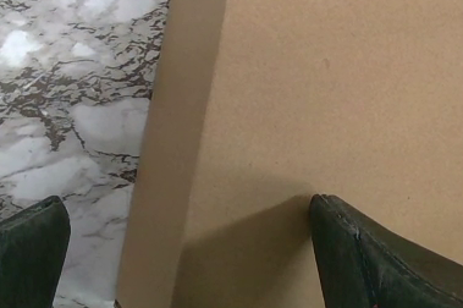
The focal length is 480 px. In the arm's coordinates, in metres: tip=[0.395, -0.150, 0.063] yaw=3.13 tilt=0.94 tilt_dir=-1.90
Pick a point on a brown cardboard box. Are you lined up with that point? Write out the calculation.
Brown cardboard box: pixel (382, 29)
Spot straight below the gripper: (188, 206)
Error right in the image ≈ 0.062 m
Error up in the image ≈ 0.057 m
Image right, in the arm's axes = (cos(yaw), sin(yaw)) = (cos(3.13), sin(3.13)) = (-1.000, 0.012)
Image up, in the arm's axes = (-sin(yaw), cos(yaw)) = (-0.012, -1.000)
Move = error right × image right + error up × image up = 0.062 × (-1.000, 0.012) + 0.057 × (-0.012, -1.000) = (-0.063, -0.056) m
Goal = tip + move = (0.395, -0.150) + (-0.063, -0.056) = (0.332, -0.206) m
Distance to move = √((-0.063)² + (-0.056)²) = 0.084 m
Lined up (within 0.02 m)? 0.084 ≥ 0.02, so no
